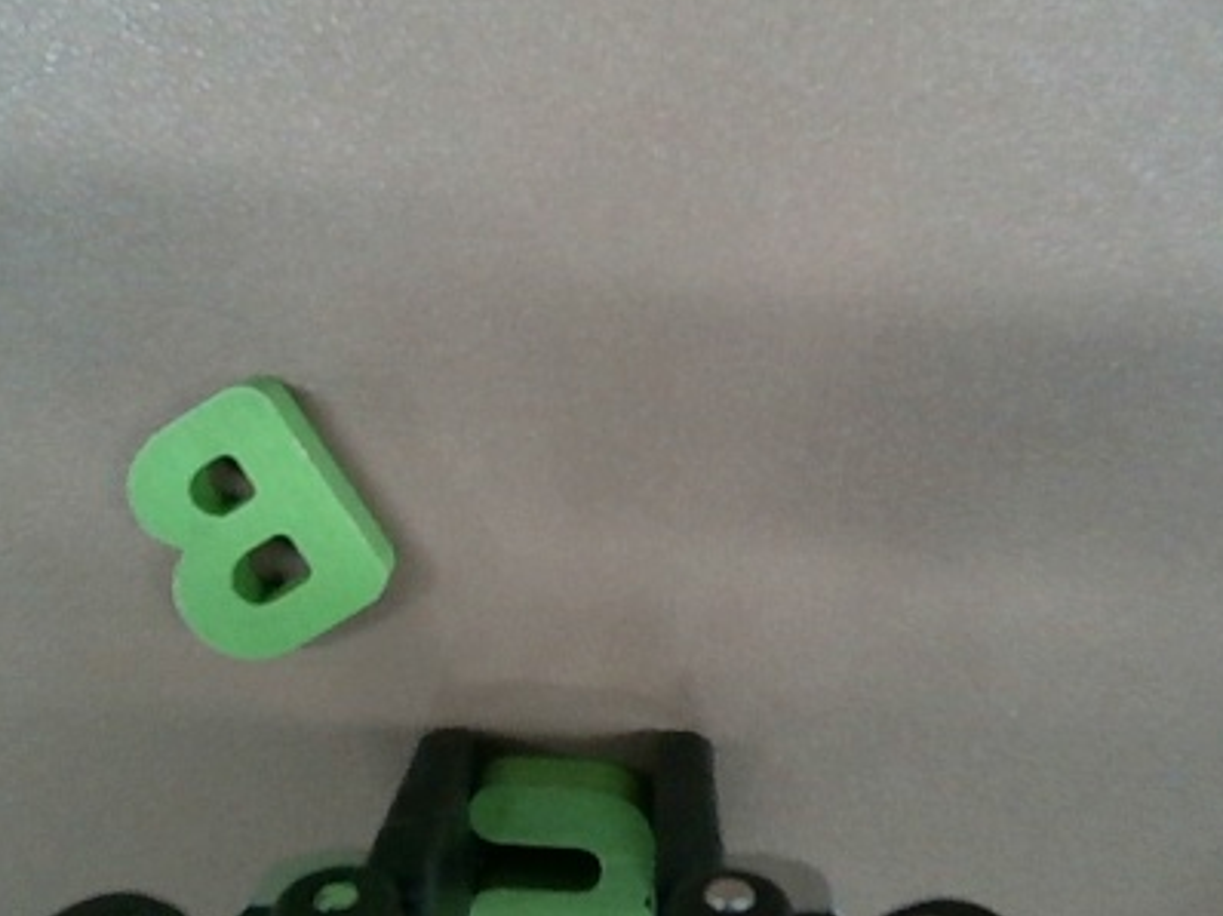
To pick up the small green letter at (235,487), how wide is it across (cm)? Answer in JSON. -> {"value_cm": 2.4}
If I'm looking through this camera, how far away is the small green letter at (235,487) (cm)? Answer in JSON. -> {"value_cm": 15.0}
